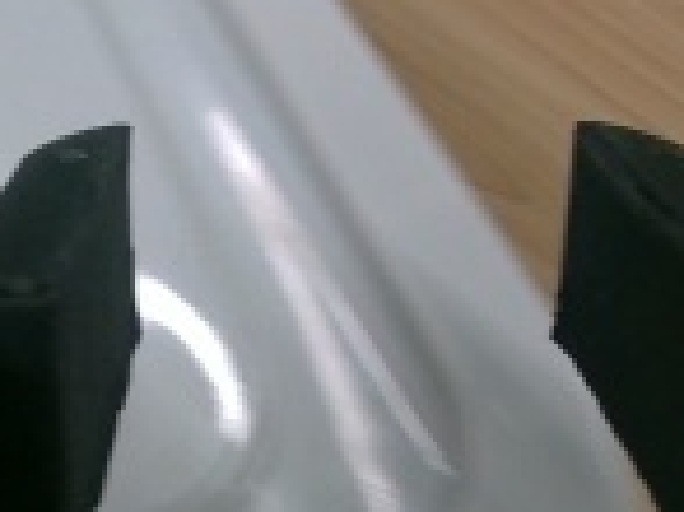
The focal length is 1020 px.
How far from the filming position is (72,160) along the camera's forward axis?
88 mm

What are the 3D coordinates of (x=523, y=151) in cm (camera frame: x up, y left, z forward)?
(3.3, -5.5, 31.3)

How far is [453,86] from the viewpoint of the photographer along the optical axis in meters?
0.326

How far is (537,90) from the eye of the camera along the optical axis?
32.5 cm

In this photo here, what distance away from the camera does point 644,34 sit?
339mm

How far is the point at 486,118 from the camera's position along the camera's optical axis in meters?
0.319

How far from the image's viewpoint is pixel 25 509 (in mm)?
72

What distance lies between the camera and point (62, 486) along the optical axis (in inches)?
2.85

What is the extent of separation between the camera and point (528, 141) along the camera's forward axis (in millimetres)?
315

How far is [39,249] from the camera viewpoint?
0.074 meters
